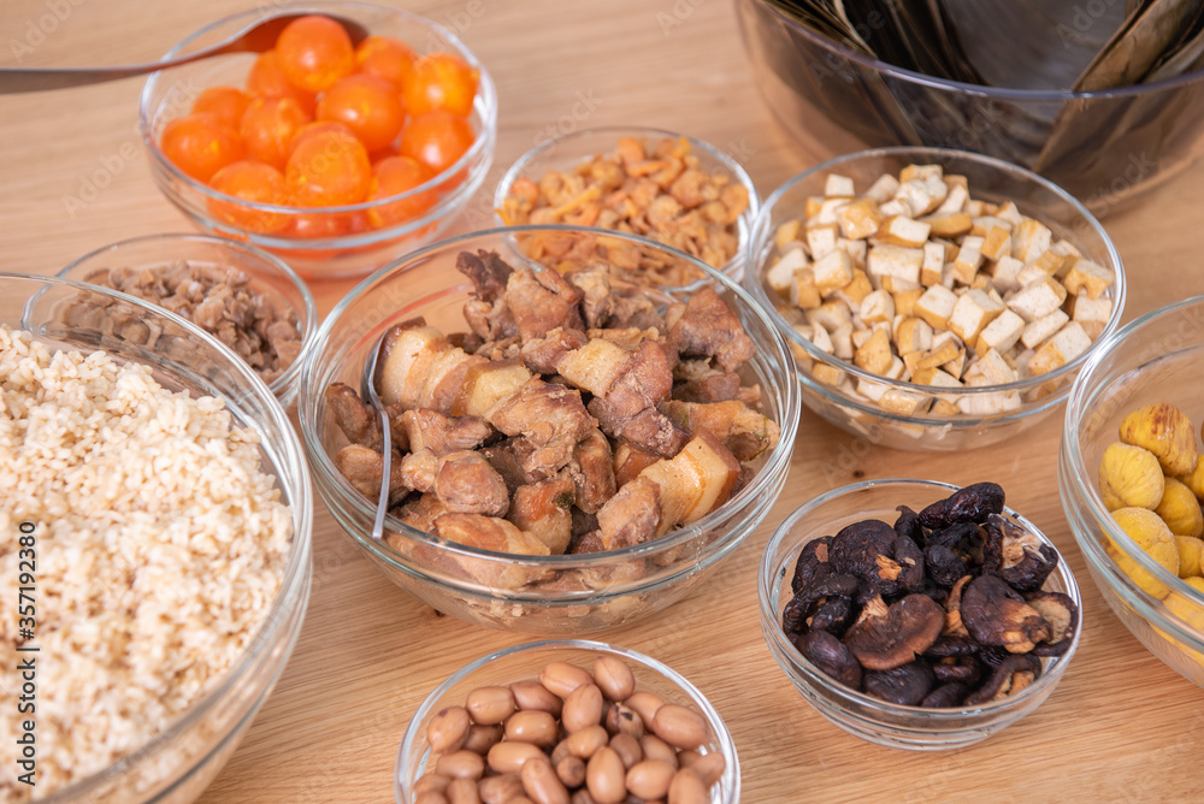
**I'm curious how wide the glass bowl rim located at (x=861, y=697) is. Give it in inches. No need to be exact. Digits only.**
4

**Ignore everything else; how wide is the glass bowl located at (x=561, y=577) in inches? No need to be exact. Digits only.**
6

